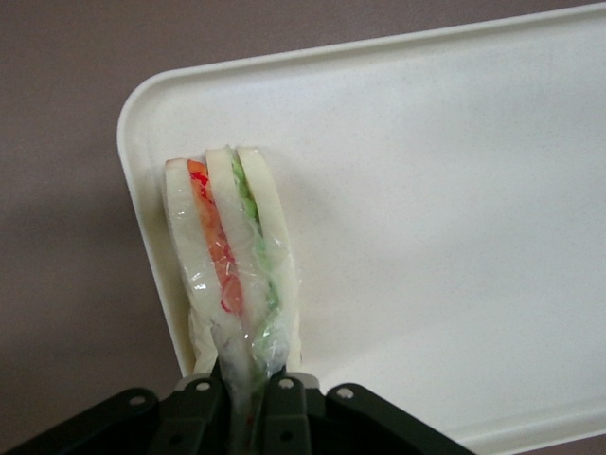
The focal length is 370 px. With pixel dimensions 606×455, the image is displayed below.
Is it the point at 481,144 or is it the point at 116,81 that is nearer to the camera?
the point at 116,81

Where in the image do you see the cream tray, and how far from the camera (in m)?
(426, 190), 0.212 m

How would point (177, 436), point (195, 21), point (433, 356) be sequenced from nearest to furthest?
point (177, 436) < point (195, 21) < point (433, 356)

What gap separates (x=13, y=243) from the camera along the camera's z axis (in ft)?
0.649

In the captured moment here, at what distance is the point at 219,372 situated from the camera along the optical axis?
0.128 metres

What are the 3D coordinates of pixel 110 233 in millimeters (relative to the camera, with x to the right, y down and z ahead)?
(-108, 1, 202)

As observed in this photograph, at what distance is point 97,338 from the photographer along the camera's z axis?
8.43 inches

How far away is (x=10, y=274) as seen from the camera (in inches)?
7.92

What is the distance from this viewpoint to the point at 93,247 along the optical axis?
203 millimetres

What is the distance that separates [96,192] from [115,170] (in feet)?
0.055

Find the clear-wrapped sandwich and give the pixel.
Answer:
(232, 256)

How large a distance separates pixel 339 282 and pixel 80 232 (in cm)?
14.8

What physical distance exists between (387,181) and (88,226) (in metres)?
0.168

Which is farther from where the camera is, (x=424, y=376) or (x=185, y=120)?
(x=424, y=376)

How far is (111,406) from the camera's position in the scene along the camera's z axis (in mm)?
105

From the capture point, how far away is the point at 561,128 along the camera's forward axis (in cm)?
21.3

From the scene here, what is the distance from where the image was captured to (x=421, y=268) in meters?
0.222

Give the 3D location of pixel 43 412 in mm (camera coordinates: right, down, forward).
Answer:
(-159, 109, 221)

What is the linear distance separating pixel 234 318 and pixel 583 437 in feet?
0.925
